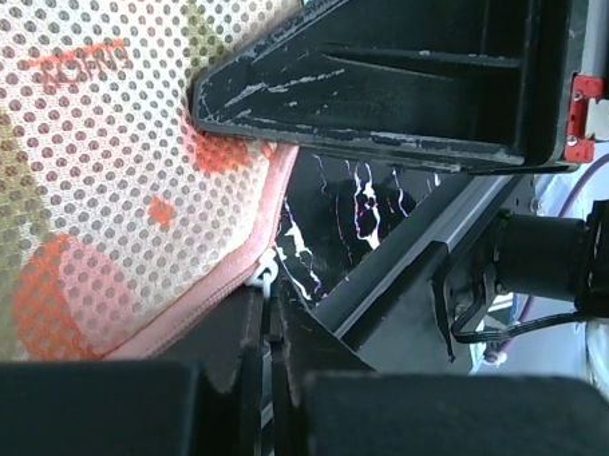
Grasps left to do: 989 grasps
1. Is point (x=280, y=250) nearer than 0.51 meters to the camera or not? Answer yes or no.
yes
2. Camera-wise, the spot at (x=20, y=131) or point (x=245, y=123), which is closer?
spot at (x=20, y=131)
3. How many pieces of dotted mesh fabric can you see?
Just one.
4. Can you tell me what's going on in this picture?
A close-up from a gripper camera shows a pale dotted mesh fabric with orange-red markings and a pink edge, next to scuffed black plastic parts and a dark surface with shiny streaks.
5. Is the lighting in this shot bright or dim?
Fairly bright, with some glare.
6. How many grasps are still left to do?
There are 989 grasps left to do.
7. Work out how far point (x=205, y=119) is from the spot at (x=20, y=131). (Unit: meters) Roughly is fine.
0.05
